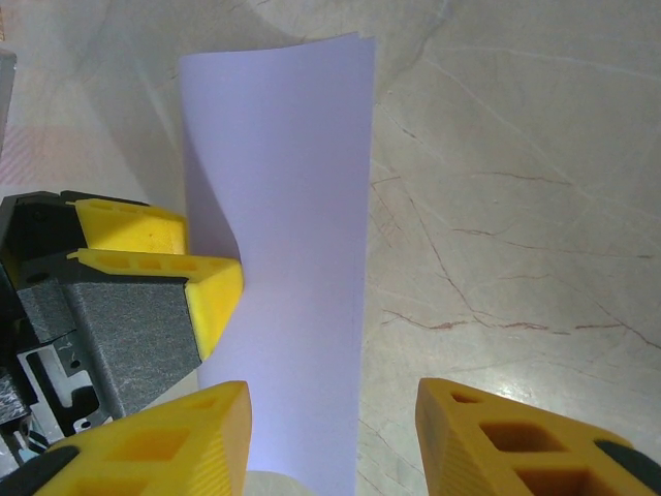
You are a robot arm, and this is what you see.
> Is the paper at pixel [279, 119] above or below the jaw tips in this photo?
Above
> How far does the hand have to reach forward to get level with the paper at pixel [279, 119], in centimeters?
Around 10 cm
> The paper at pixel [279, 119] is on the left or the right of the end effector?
Left
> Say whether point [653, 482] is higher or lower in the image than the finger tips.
Lower
